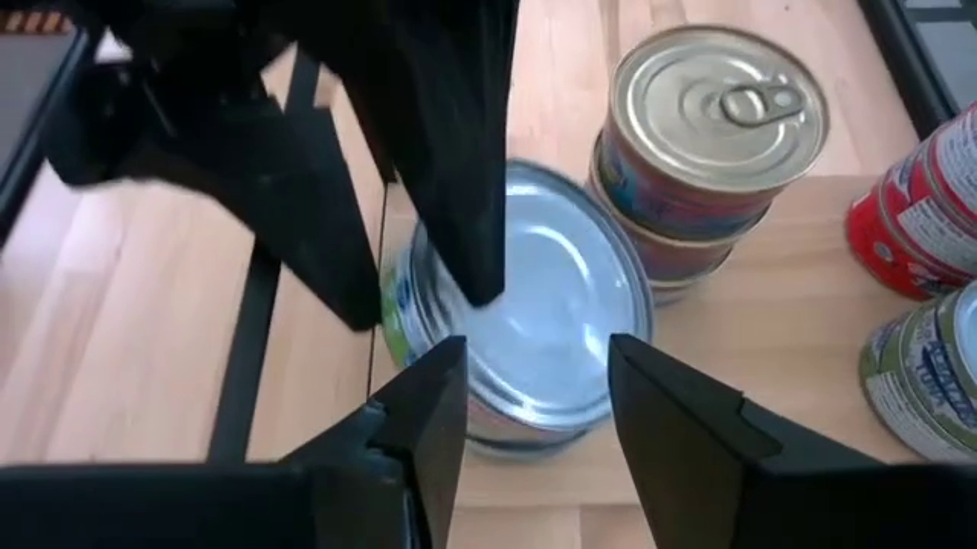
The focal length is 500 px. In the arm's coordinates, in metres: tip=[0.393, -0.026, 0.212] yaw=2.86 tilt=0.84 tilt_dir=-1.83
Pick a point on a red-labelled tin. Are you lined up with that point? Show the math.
Red-labelled tin: at (904, 272)
Spot straight below the gripper: (515, 458)
Error right in the image ≈ 0.222 m
Error up in the image ≈ 0.094 m
Image right, in the arm's axes = (cos(yaw), sin(yaw)) = (cos(2.86), sin(2.86)) = (-0.961, 0.278)
Image up, in the arm's axes = (-sin(yaw), cos(yaw)) = (-0.278, -0.961)
Move = error right × image right + error up × image up = 0.222 × (-0.961, 0.278) + 0.094 × (-0.278, -0.961) = (-0.239, -0.029) m
New position = tip + move = (0.393, -0.026) + (-0.239, -0.029) = (0.154, -0.055) m
Distance to move = √((-0.239)² + (-0.029)²) = 0.241 m
Lined up (within 0.02 m)? 0.241 ≥ 0.02, so no
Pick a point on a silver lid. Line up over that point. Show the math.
Silver lid: at (718, 98)
Spot straight below the gripper: (515, 458)
Error right in the image ≈ 0.081 m
Error up in the image ≈ 0.119 m
Image right, in the arm's axes = (cos(yaw), sin(yaw)) = (cos(2.86), sin(2.86)) = (-0.961, 0.278)
Image up, in the arm's axes = (-sin(yaw), cos(yaw)) = (-0.278, -0.961)
Move = error right × image right + error up × image up = 0.081 × (-0.961, 0.278) + 0.119 × (-0.278, -0.961) = (-0.111, -0.092) m
New position = tip + move = (0.393, -0.026) + (-0.111, -0.092) = (0.282, -0.118) m
Distance to move = √((-0.111)² + (-0.092)²) = 0.144 m
Lined up already (within 0.02 m)? 0.144 ≥ 0.02, so no
